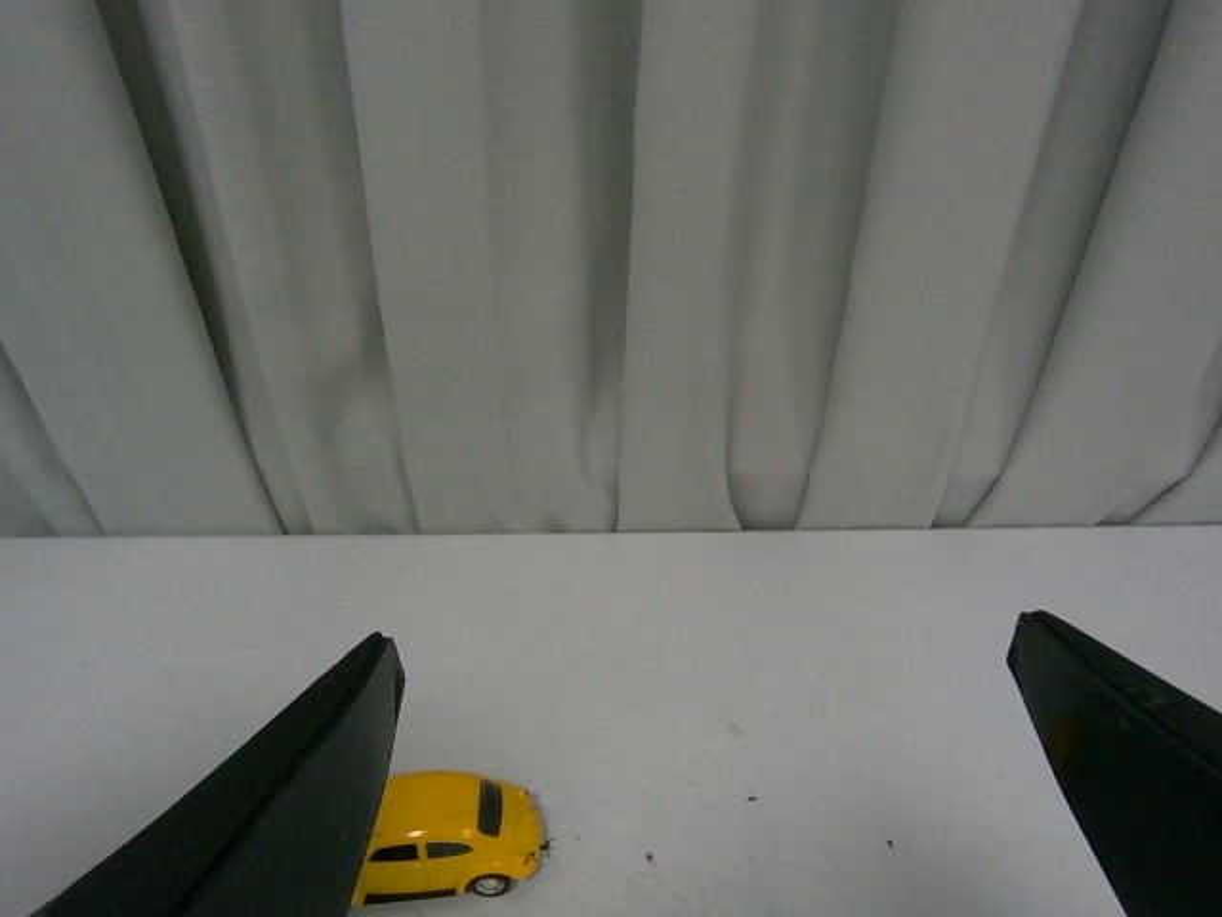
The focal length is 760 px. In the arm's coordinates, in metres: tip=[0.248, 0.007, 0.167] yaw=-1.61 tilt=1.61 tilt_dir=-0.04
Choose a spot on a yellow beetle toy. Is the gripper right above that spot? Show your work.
Yellow beetle toy: at (443, 856)
Going straight down, the gripper lands: below the image
Gap right in the image: about -0.083 m
Gap up in the image: about 0.126 m
Image right, in the arm's axes = (cos(yaw), sin(yaw)) = (cos(-1.61), sin(-1.61)) = (-0.039, -0.999)
Image up, in the arm's axes = (-sin(yaw), cos(yaw)) = (0.999, -0.039)
Move = gap right * image right + gap up * image up = -0.083 * (-0.039, -0.999) + 0.126 * (0.999, -0.039) = (0.129, 0.078) m
Goal = tip + move = (0.248, 0.007) + (0.129, 0.078) = (0.377, 0.085) m
Distance to move = sqrt(0.129^2 + 0.078^2) = 0.151 m
Lined up (within 0.02 m)? 0.151 >= 0.02, so no
